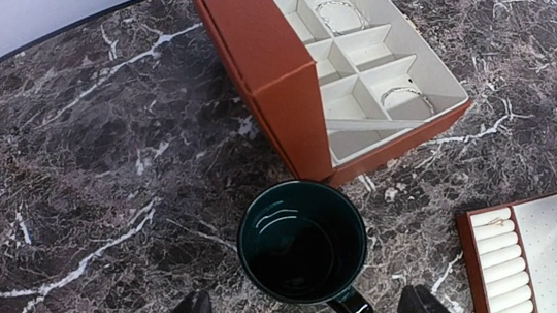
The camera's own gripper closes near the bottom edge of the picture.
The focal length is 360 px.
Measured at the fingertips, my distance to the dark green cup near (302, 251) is 0.214 m.
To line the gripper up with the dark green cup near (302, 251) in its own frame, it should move 0.001 m left and 0.139 m down.
